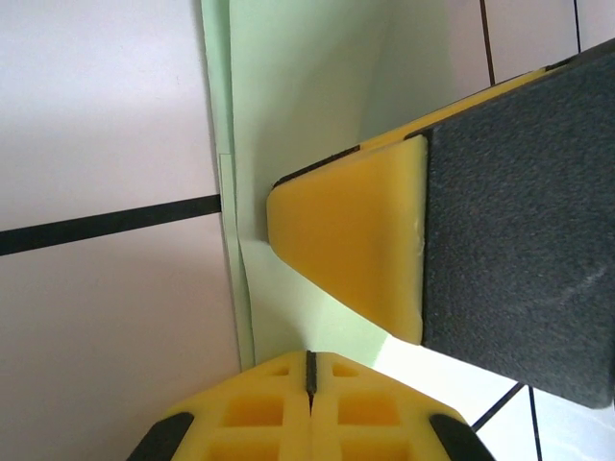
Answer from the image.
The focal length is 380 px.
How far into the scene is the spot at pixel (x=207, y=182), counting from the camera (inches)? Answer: 3.3 in
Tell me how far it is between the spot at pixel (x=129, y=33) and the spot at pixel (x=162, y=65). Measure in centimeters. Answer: 0.8 cm
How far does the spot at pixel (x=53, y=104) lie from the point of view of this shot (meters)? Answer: 0.067 m
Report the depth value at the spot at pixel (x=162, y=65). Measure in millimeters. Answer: 78 mm
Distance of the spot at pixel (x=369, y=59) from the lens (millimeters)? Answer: 113 mm
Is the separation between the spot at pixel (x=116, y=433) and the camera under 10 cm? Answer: yes
